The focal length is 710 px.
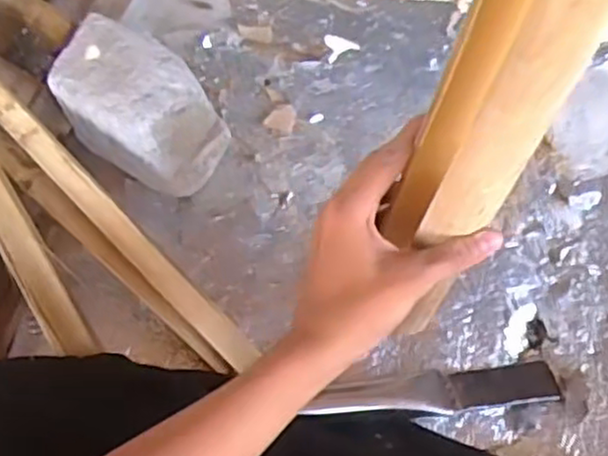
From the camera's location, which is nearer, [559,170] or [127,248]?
[127,248]

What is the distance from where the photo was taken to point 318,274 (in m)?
0.46

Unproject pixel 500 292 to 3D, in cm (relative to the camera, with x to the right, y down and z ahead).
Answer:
(16.9, 5.6, 62.3)

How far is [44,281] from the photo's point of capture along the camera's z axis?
1.761 ft

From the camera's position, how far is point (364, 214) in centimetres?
45.9

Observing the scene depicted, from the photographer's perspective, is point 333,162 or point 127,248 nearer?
point 127,248

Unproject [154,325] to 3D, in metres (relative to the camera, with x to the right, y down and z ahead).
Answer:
(-0.126, 0.082, 0.585)

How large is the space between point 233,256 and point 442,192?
0.769 ft

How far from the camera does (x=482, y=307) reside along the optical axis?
613mm

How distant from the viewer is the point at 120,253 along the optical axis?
0.57 m

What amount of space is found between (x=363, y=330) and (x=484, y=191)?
0.370ft

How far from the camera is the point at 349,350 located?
0.45 m

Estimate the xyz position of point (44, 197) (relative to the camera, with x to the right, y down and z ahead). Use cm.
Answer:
(-21.7, -2.6, 57.6)

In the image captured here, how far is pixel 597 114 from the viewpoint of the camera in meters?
0.72

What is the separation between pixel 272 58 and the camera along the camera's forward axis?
73.3 cm

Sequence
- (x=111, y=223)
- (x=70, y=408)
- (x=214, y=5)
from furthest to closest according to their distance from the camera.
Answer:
(x=214, y=5) > (x=111, y=223) > (x=70, y=408)

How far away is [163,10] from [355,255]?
47.3 centimetres

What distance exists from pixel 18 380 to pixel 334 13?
52.0cm

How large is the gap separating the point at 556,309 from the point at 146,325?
1.154ft

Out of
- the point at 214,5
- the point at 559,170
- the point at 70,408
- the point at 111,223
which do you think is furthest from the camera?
the point at 214,5

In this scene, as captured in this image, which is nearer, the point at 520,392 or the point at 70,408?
the point at 70,408

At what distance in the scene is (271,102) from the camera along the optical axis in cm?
71.2

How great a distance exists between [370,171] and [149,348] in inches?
9.56
